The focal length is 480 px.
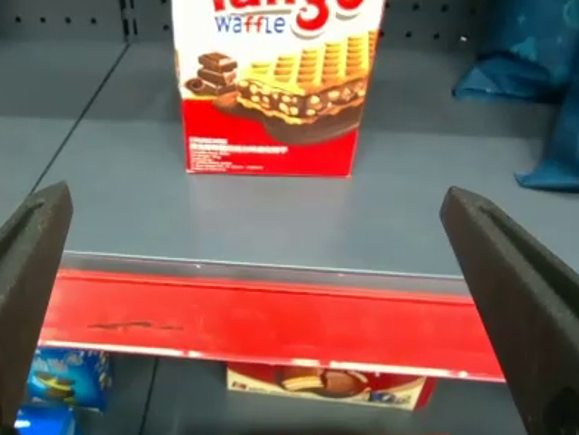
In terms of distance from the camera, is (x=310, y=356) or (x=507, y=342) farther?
(x=310, y=356)

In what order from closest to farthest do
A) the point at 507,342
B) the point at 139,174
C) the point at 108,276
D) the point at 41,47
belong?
the point at 507,342 → the point at 108,276 → the point at 139,174 → the point at 41,47

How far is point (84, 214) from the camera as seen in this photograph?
24.6 centimetres

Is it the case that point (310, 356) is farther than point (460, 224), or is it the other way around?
point (310, 356)

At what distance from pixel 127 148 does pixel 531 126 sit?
0.273m

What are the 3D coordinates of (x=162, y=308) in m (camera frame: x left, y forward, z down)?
(0.060, 0.222, 0.043)

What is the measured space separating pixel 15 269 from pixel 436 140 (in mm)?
291

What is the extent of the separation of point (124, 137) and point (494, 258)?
0.259 metres

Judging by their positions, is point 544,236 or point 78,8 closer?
point 544,236

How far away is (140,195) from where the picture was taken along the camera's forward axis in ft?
0.858

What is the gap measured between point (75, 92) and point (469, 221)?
32.9 cm

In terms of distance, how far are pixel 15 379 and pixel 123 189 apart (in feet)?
0.632

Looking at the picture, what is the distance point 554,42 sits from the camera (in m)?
0.342

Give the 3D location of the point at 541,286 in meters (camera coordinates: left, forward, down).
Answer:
(-0.046, 0.096, 0.013)

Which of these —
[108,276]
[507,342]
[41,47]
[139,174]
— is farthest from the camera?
[41,47]

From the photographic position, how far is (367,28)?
23.0 centimetres

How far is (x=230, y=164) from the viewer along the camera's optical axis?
0.277m

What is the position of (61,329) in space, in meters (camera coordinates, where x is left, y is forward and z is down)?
(0.112, 0.225, 0.056)

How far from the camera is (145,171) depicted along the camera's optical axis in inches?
11.01

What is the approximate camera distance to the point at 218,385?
2.056 feet

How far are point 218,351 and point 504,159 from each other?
0.212 meters

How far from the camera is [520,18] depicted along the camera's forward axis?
13.98 inches

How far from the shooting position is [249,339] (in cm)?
23.0
